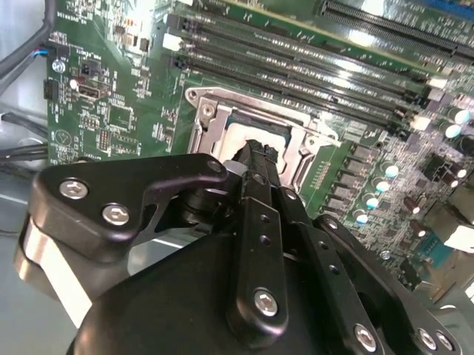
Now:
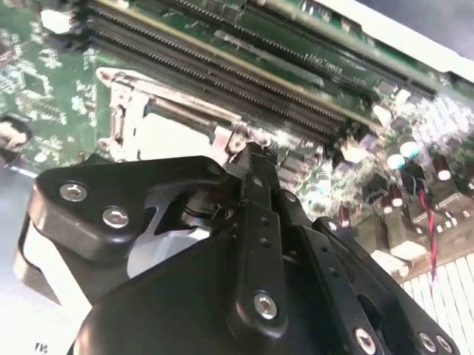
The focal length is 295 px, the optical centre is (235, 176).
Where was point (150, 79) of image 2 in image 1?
[235, 91]
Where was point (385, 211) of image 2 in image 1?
[452, 186]
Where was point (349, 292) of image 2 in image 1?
on the gripper
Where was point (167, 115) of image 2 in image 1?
[248, 123]
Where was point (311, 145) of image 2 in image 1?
[373, 135]
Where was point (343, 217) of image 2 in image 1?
[413, 206]
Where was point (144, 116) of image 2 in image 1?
[225, 128]
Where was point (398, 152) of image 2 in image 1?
[453, 123]
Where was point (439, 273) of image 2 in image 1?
out of view
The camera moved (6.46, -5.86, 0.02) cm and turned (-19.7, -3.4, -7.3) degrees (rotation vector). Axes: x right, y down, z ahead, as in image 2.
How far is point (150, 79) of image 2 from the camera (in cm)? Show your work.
Same point in image 1: (235, 91)
Lens distortion: small
Corrected for the turn = (235, 91) rotated by (19.7, 3.4, 7.3) degrees = (274, -35)
Shift in x = 274 − 150 = 124 px
Pixels from centre = 274 − 235 = 39 px
Depth = (focal length × move right − pixels from centre × move ahead) ÷ shift = (295 × 6.46 − 39 × 0.02) ÷ 124 = (1905.7 − 0.78) ÷ 124 = 1904.92 ÷ 124 = 15.4 cm
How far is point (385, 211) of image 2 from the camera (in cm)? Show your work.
Same point in image 1: (452, 186)
Lens distortion: small
Corrected for the turn = (452, 186) rotated by (19.7, 3.4, 7.3) degrees = (492, 112)
Shift in x = 492 − 385 = 107 px
Pixels from centre = 492 − 235 = 257 px
Depth = (focal length × move right − pixels from centre × move ahead) ÷ shift = (295 × 6.46 − 257 × 0.02) ÷ 107 = (1905.7 − 5.14) ÷ 107 = 1900.56 ÷ 107 = 17.8 cm
